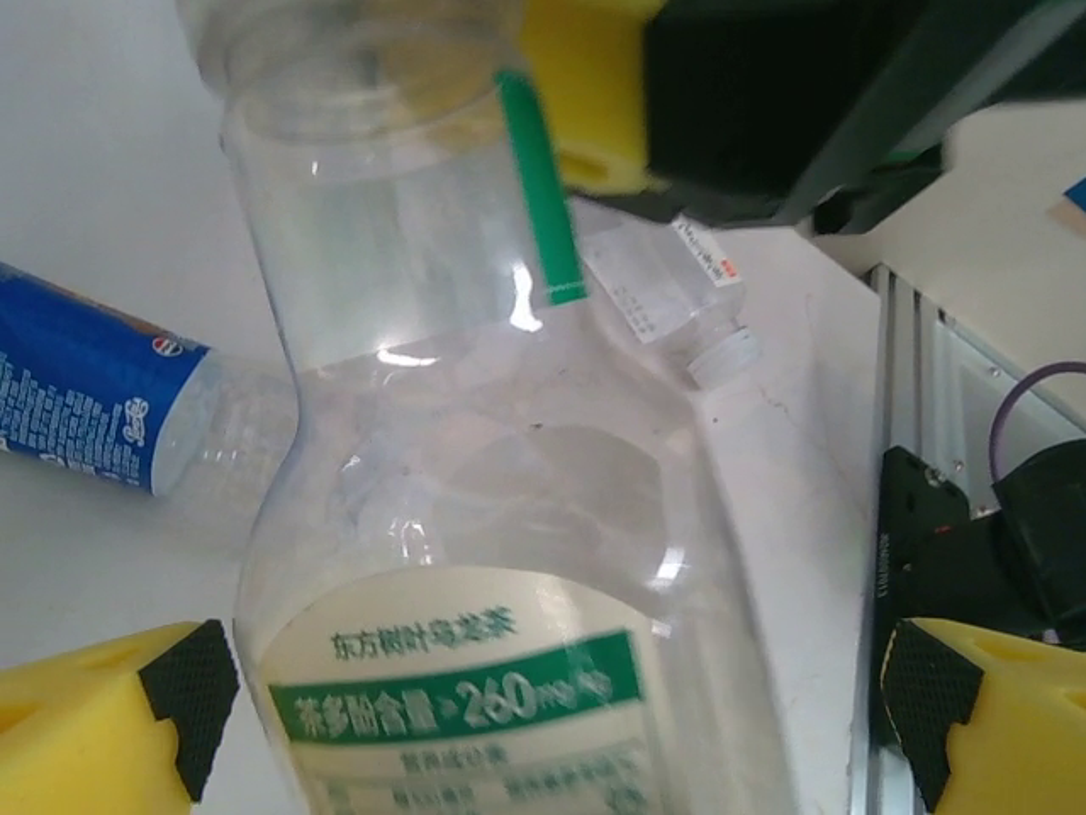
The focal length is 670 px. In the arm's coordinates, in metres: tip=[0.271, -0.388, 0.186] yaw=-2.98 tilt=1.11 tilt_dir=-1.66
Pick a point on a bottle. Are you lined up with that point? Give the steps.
Bottle: pixel (676, 289)
Where the gripper would land if lowered vertically: (331, 771)
Error right in the picture ≈ 0.146 m
Error up in the picture ≈ 0.250 m
Picture right, in the arm's axes = (cos(yaw), sin(yaw)) = (cos(-2.98), sin(-2.98)) = (-0.987, -0.161)
Picture up, in the arm's axes = (-sin(yaw), cos(yaw)) = (0.161, -0.987)
Move = error right · picture right + error up · picture up = 0.146 · (-0.987, -0.161) + 0.250 · (0.161, -0.987) = (-0.104, -0.270) m
Goal = tip + move = (0.271, -0.388) + (-0.104, -0.270) = (0.167, -0.658) m
Distance to move = √((-0.104)² + (-0.270)²) = 0.289 m
Lined up (within 0.02 m)? 0.289 ≥ 0.02, so no
